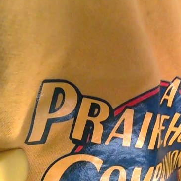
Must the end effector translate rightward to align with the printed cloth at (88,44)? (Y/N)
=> N
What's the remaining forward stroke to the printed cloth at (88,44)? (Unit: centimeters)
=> 3.3 centimeters
